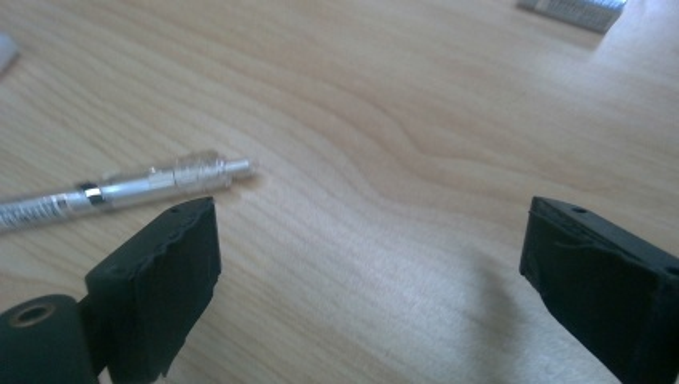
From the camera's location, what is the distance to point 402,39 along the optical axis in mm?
168

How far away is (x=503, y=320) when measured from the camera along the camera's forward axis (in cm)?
10.5

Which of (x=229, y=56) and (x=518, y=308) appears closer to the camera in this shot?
(x=518, y=308)

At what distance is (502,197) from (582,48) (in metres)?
0.092

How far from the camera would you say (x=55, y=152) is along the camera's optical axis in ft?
0.481

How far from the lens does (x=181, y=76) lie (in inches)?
6.48

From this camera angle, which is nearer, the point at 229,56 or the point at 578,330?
the point at 578,330

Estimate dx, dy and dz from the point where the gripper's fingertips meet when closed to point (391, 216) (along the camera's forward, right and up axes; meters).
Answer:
(0.011, 0.010, -0.002)

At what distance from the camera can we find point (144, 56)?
0.567ft

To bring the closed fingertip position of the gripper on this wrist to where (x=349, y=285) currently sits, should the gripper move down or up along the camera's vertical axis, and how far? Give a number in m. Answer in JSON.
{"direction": "down", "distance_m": 0.024}

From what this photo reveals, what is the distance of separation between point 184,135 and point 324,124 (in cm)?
5.9

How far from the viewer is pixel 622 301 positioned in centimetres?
6.3

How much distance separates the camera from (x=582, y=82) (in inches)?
5.83

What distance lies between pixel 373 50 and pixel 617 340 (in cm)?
14.3

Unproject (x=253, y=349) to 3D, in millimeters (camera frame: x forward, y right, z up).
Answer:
(105, -26, -48)

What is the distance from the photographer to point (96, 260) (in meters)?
0.122

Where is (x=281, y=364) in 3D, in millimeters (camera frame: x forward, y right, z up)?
(102, -17, -51)

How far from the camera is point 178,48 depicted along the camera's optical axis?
174 millimetres

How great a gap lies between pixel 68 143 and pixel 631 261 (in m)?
0.193

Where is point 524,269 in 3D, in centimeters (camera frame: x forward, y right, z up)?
(9.7, 5.2, -2.2)

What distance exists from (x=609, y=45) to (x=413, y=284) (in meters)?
0.146

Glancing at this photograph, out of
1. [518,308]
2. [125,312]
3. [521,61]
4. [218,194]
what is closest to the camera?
[125,312]

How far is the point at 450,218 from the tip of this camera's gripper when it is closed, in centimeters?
3.2

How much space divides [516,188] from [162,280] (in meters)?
0.116

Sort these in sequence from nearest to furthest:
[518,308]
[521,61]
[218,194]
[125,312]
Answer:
[125,312] < [518,308] < [218,194] < [521,61]

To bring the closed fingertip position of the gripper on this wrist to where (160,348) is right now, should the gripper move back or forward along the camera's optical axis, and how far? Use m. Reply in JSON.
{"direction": "back", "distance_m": 0.048}

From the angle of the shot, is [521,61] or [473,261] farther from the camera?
[521,61]
